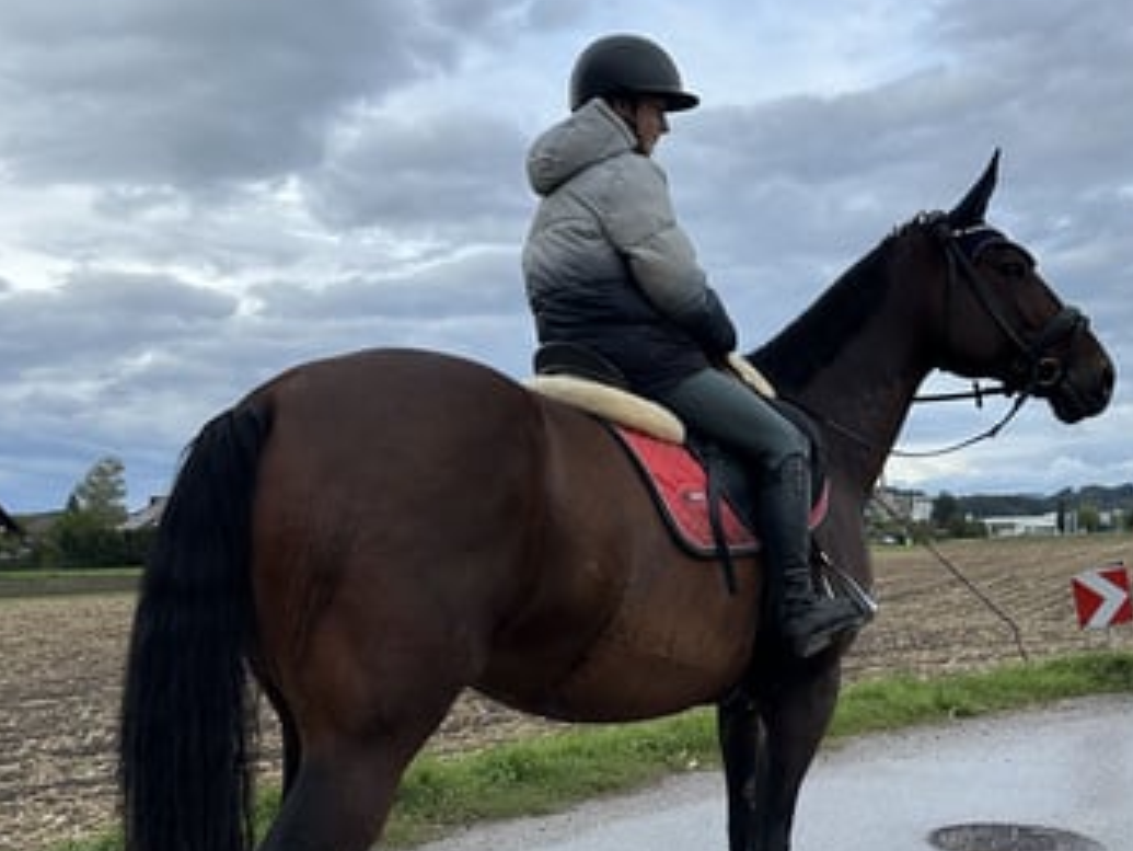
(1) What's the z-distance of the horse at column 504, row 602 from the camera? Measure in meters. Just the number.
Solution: 2.86
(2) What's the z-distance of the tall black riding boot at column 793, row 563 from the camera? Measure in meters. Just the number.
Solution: 3.27
